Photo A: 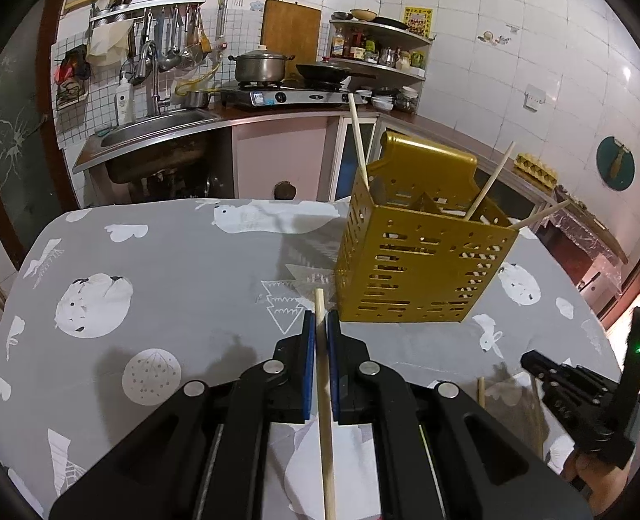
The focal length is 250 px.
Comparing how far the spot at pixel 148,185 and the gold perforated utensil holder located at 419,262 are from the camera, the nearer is the gold perforated utensil holder located at 419,262.
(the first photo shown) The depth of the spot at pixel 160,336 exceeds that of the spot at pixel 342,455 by 48 mm.
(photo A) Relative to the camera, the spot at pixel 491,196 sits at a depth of 1057 mm.
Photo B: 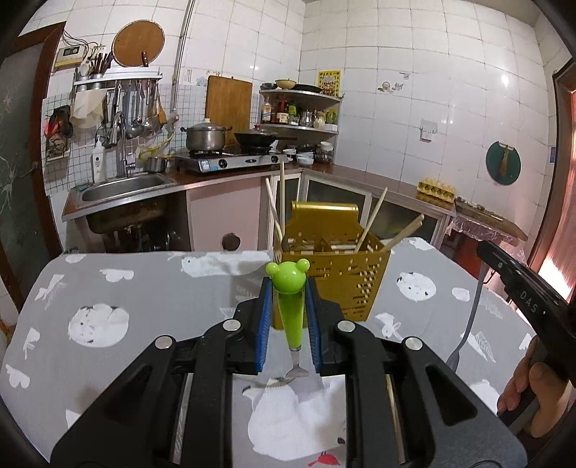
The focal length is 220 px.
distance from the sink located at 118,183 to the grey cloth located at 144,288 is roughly 956 mm
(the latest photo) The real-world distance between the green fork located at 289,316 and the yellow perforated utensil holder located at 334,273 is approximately 161 mm.
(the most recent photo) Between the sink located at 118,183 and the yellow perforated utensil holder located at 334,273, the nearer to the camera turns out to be the yellow perforated utensil holder.
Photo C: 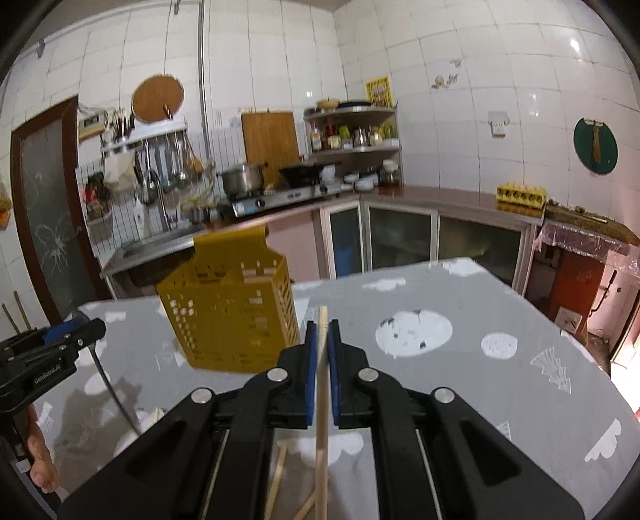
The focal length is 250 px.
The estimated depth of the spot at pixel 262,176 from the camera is 1312 mm.
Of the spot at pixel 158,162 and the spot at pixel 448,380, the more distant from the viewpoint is the spot at pixel 158,162.
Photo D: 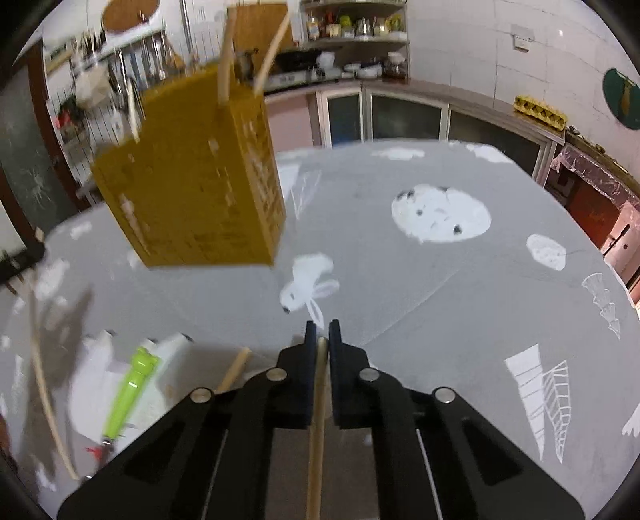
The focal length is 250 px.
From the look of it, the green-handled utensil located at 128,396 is 117 mm from the camera.
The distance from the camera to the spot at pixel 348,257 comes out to 196 mm.
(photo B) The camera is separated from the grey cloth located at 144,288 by 322 mm.
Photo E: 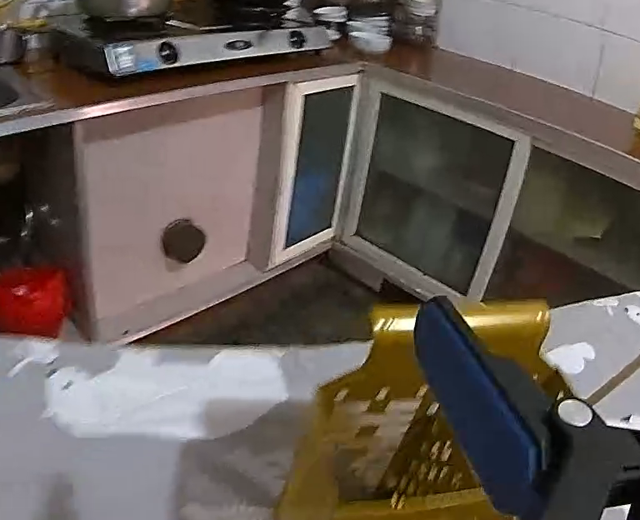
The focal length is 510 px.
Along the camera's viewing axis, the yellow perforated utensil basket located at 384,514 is 196 mm out.
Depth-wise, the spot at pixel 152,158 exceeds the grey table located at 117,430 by 770 mm.
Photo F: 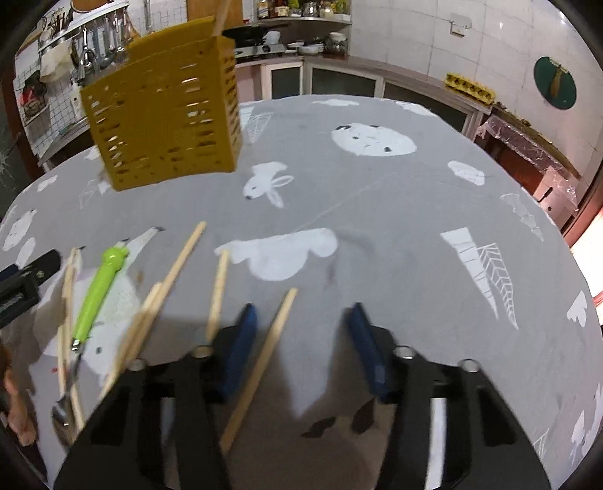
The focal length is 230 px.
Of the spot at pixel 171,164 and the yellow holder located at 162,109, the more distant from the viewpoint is the spot at pixel 171,164.
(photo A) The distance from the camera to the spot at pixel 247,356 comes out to 204 mm.
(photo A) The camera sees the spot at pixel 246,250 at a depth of 296 mm.
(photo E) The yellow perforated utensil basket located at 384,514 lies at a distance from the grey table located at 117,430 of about 212 mm.
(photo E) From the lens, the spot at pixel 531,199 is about 1307 mm away.
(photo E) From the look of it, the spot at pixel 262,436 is 354 mm from the camera.
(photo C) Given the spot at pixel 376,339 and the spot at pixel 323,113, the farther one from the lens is the spot at pixel 323,113.
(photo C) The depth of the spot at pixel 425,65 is 1252 mm.
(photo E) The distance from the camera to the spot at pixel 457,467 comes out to 272 mm.
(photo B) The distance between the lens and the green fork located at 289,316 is 122 mm.
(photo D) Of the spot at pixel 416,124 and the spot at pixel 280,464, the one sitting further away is the spot at pixel 416,124.
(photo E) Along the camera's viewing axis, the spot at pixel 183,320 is 1437 mm out.
